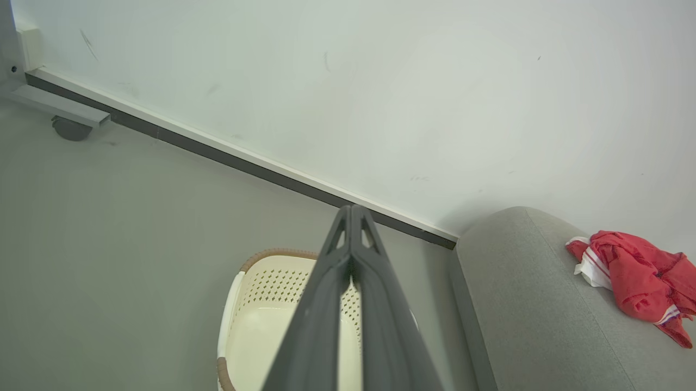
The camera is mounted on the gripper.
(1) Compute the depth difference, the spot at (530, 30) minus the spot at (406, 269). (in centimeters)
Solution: -27.1
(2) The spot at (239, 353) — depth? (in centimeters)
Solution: 43.6
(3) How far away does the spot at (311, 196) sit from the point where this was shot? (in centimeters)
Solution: 77.0
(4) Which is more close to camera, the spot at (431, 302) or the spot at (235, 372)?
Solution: spot at (235, 372)
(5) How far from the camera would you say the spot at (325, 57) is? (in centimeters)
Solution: 51.8
